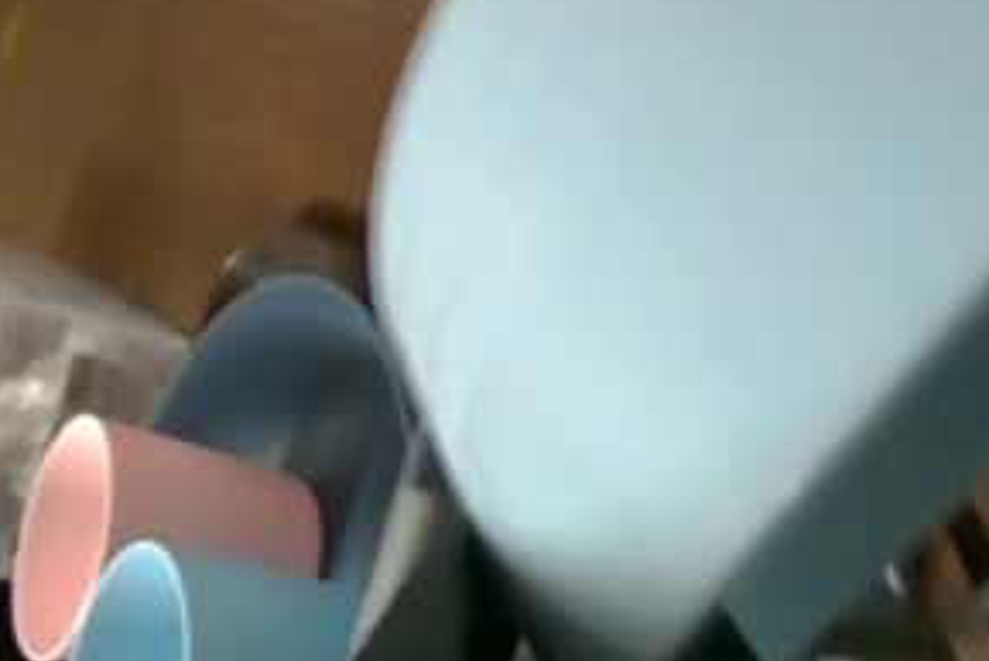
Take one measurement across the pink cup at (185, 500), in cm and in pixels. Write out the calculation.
Real span ≈ 9.0 cm
Opposite edges: (19, 554), (276, 471)
Span in the image = √((276 - 19)² + (554 - 471)²) = 270 px
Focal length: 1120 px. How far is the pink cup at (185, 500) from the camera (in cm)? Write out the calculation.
Depth = focal length · real span / span in the image = 1120 · 9.0 / 270 = 37.3 cm
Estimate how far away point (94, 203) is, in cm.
72.5
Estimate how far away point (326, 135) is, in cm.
49.5
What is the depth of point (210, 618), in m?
0.281
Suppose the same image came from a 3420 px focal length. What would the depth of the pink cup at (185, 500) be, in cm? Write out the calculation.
Depth = focal length · real span / span in the image = 3420 · 9.0 / 270 = 114.0 cm
